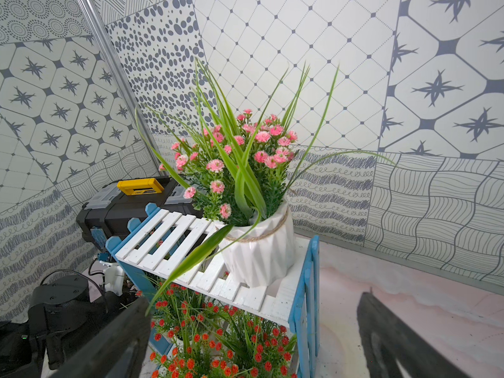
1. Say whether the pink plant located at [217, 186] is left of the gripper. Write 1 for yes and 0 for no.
1
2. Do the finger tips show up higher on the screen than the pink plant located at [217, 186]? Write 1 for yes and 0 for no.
0
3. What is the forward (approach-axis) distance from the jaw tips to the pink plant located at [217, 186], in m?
0.069
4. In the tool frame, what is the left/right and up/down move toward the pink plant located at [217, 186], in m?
left 0.025 and up 0.022
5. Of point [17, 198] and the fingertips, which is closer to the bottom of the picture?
the fingertips
